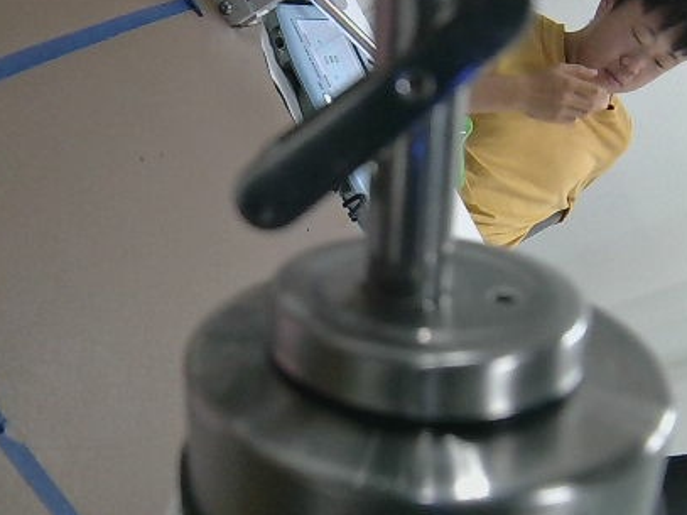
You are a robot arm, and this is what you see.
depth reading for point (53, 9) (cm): 43.0
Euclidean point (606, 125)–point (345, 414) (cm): 160.8
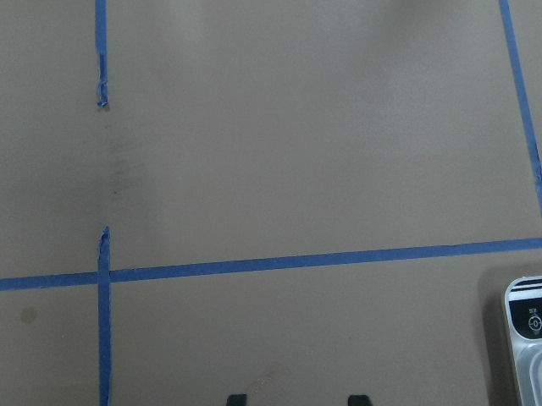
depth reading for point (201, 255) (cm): 33.9
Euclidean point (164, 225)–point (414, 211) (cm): 22.4
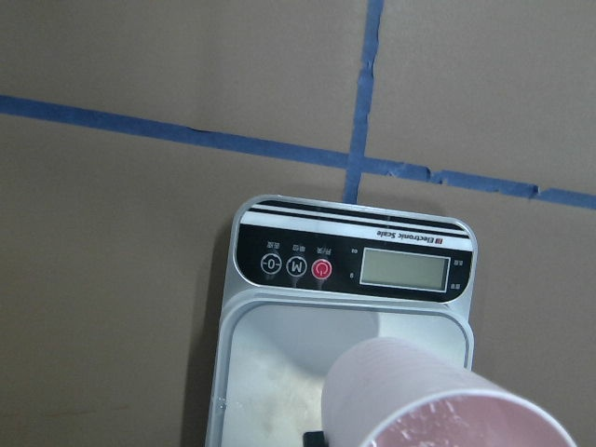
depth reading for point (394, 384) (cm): 17.4
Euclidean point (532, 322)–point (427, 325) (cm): 10.0
